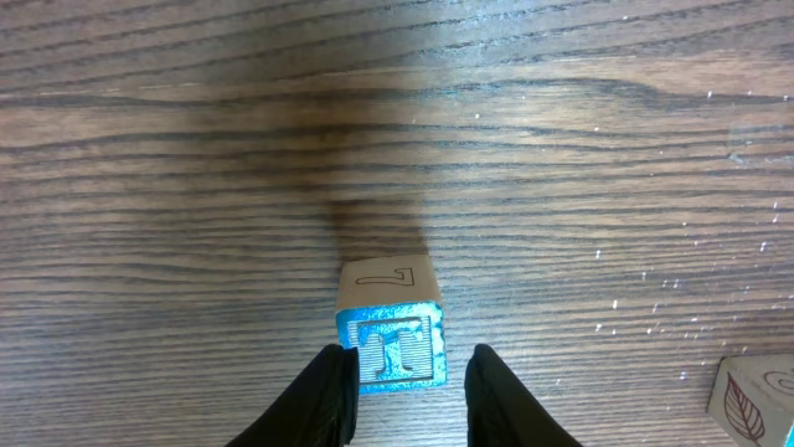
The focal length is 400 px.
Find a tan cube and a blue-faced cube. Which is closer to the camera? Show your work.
Tan cube: at (751, 405), depth ≈ 14.5 cm
Blue-faced cube: at (390, 311), depth ≈ 10.6 cm
Compare the depths: 10.6 < 14.5
Answer: blue-faced cube
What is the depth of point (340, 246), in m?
0.135
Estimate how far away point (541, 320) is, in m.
0.149
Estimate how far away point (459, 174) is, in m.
0.128
